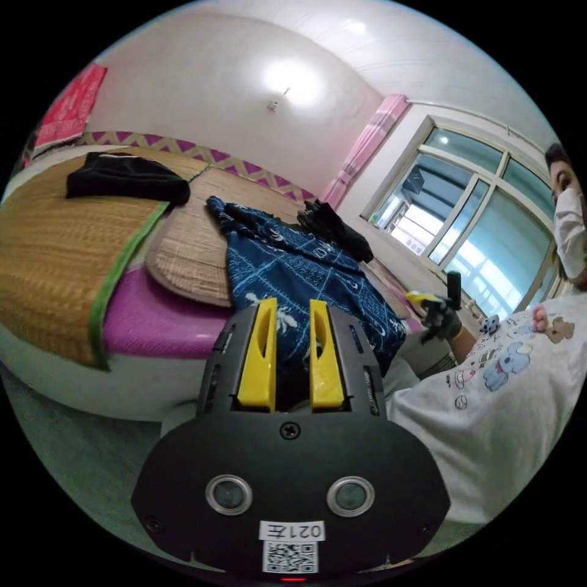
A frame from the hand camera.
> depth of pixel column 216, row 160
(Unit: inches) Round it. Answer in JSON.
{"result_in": 60}
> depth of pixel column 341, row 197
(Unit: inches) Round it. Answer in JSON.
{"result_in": 86}
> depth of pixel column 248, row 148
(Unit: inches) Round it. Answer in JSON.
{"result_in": 62}
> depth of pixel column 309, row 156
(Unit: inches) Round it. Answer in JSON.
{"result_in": 74}
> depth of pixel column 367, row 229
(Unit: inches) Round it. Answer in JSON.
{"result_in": 75}
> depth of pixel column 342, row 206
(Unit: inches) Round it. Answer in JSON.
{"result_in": 87}
